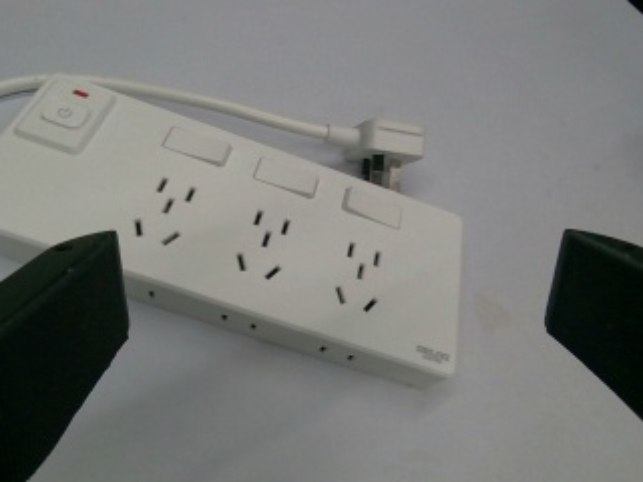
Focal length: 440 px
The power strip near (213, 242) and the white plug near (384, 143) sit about ten centimetres from each other.
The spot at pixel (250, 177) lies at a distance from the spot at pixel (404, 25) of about twenty-one centimetres.
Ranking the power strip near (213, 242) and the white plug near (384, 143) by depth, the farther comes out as the white plug.
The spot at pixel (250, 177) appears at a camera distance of twenty centimetres.
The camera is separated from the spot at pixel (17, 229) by sixteen centimetres.
